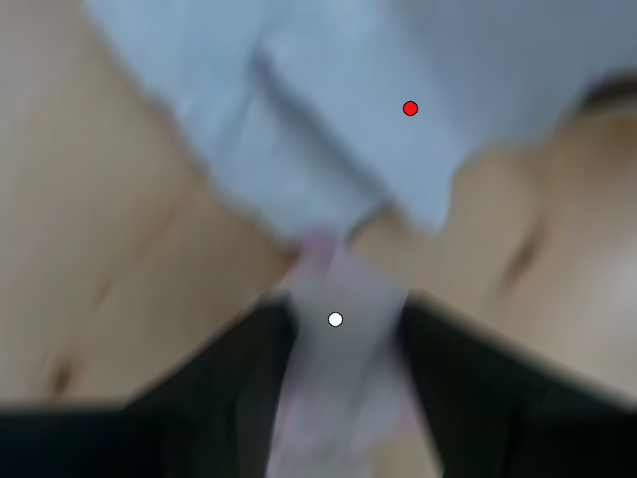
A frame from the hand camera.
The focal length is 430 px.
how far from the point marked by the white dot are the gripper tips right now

roughly 0.3 centimetres

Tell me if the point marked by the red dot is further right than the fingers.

yes

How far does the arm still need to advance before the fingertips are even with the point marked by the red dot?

roughly 2.5 centimetres

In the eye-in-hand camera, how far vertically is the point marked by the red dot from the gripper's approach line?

up 5.0 centimetres

